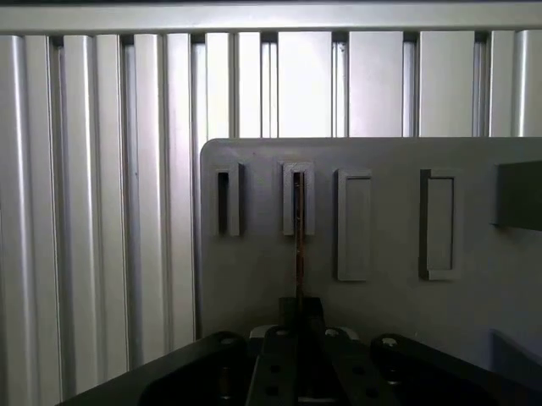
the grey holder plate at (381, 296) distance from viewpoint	7.2 inches
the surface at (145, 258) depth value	7.5 inches
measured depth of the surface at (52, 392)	7.7 inches
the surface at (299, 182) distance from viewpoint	6.7 inches
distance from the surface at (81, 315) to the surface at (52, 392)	2.0 inches
